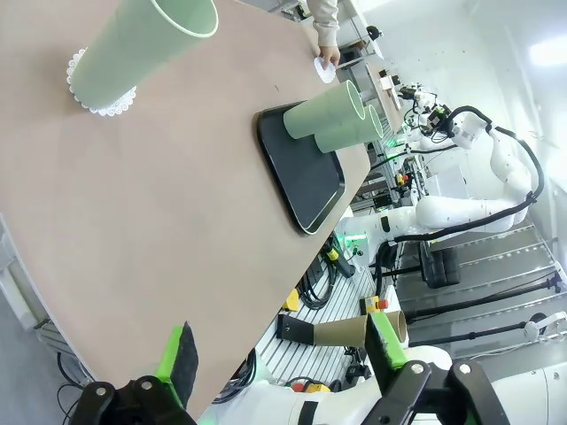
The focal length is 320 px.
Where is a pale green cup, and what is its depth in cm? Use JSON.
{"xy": [339, 105], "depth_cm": 57.8}
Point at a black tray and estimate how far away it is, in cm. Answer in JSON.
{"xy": [307, 174], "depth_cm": 70.3}
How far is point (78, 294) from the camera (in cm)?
24.8
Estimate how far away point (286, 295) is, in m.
0.533
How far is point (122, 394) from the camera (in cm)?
8.8
